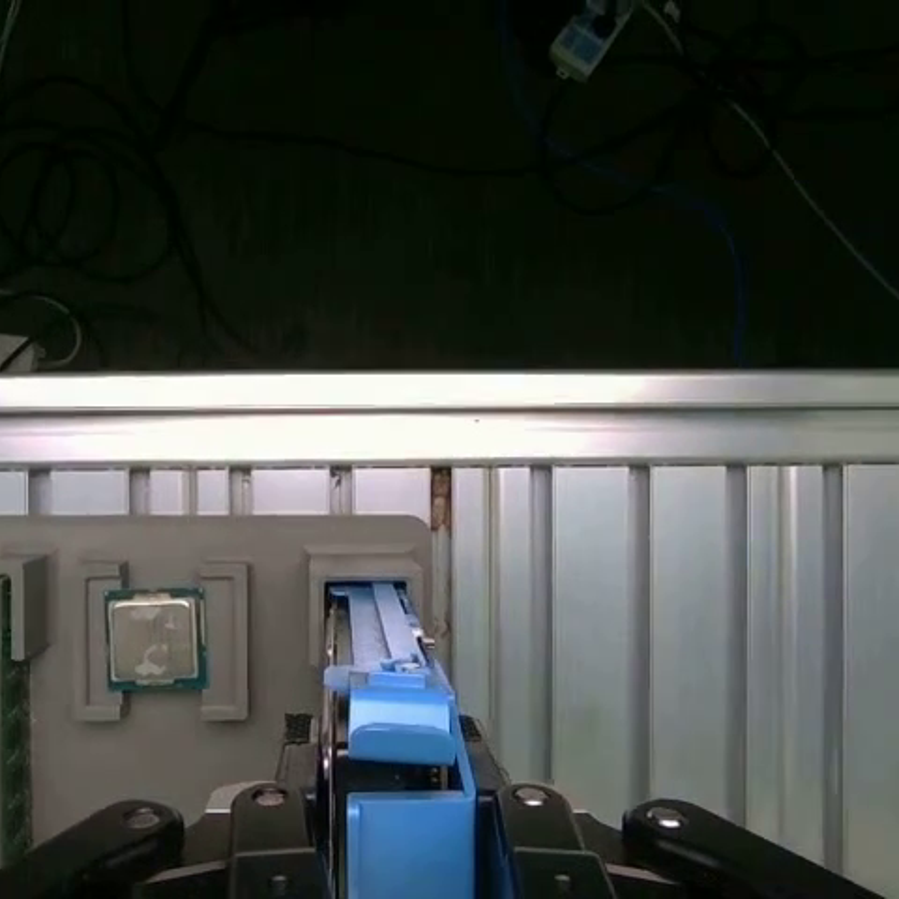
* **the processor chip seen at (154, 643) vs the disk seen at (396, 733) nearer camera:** disk
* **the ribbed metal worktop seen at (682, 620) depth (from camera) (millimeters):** 299
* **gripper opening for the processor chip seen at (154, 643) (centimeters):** 3.7
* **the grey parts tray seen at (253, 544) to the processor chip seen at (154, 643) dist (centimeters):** 5.1
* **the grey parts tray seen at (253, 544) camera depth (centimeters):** 28.5
